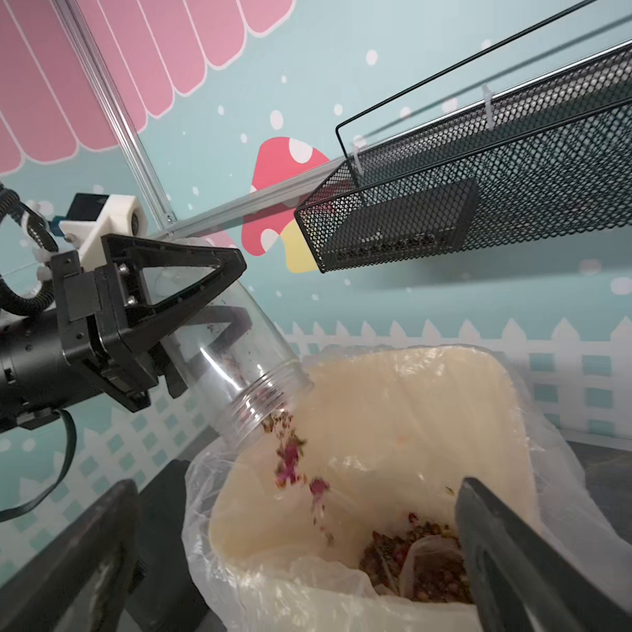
<question>Forward distance along the gripper's axis, fingertips to the tilted jar near (x=238, y=361)?</question>
<answer>0.111 m.</answer>
<question>What's the lateral misalignment of the tilted jar near (x=238, y=361) relative to the jaws?</question>
<answer>Left by 0.037 m.</answer>
<question>Does the bin near (x=507, y=383) lie on the left-hand or right-hand side of the gripper?</question>
<answer>Right.</answer>
